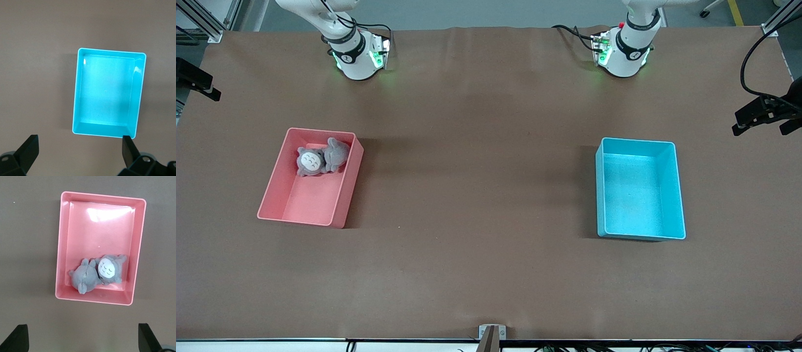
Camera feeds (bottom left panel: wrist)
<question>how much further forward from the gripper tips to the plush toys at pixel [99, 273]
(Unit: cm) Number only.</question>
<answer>44.4</answer>
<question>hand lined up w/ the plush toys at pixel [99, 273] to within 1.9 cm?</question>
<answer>no</answer>
